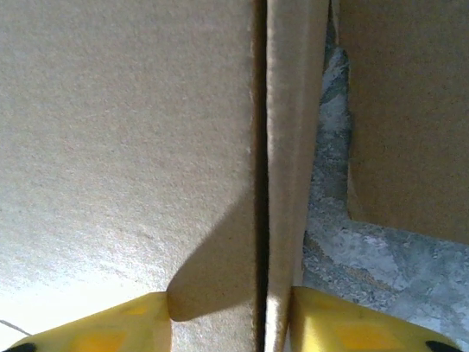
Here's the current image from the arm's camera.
Q1. Where along the depth axis is the cardboard sheet seen at x=421, y=31, counting from the camera?
(A) 1.5 inches
(B) 0.7 inches
(C) 3.0 inches
A1. (C) 3.0 inches

Q2. what in-plane offset gets the end effector aligned with the cardboard sheet seen at x=421, y=31 in the wrist cam view
(A) right 1.7 inches and down 2.7 inches
(B) left 1.7 inches and up 2.7 inches
(C) left 1.7 inches and down 2.7 inches
(D) right 1.7 inches and up 2.7 inches
A2. (D) right 1.7 inches and up 2.7 inches

